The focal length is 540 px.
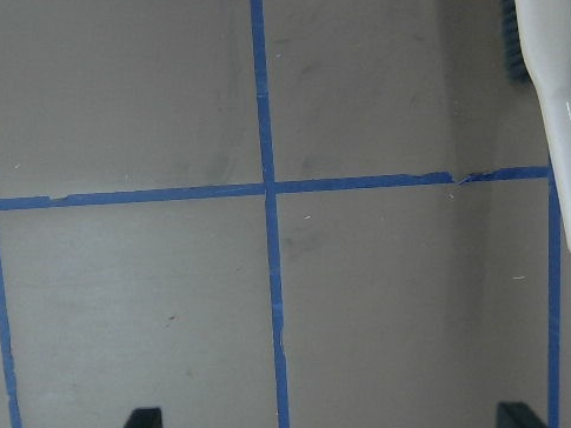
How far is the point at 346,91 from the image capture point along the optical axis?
0.451 m

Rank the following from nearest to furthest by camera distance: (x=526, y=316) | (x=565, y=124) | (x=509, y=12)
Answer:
1. (x=565, y=124)
2. (x=509, y=12)
3. (x=526, y=316)

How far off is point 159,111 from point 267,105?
91 millimetres

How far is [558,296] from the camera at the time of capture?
0.465 m

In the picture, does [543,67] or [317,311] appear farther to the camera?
[317,311]

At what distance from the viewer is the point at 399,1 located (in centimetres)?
44.0

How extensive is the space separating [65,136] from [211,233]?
0.148 m

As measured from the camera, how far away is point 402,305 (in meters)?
0.472

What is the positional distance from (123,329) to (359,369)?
0.213 meters

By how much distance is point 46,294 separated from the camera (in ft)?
1.586

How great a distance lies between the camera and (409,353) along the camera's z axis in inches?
18.79

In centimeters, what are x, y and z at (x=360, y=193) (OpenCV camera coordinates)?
(6.4, -1.7, 46.1)

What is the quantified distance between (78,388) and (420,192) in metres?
0.352

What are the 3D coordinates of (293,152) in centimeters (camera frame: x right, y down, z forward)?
(0.7, -5.2, 45.9)

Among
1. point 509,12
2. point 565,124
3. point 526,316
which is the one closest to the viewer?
point 565,124

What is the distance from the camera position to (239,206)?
0.467m

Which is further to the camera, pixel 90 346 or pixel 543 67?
pixel 90 346

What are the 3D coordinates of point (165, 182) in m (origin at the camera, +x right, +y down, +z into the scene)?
(-0.103, -0.027, 0.467)

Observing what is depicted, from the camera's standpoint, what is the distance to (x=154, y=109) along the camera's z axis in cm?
45.9

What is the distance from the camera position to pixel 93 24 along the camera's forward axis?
1.481ft

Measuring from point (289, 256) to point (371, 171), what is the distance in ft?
0.334

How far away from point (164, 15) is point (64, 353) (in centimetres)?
30.8
